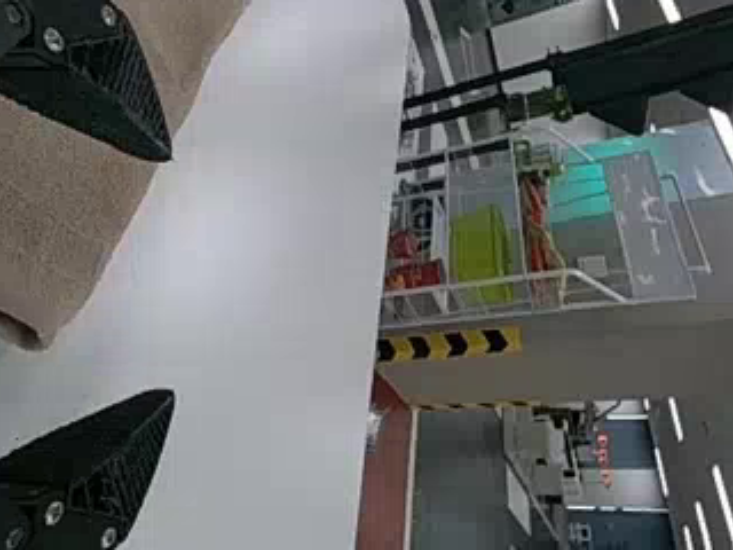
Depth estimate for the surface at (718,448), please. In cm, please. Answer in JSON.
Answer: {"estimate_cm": 690.6}
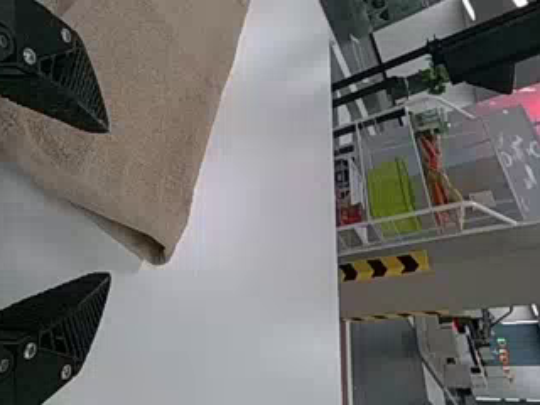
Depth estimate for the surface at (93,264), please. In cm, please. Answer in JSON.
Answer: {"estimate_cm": 24.5}
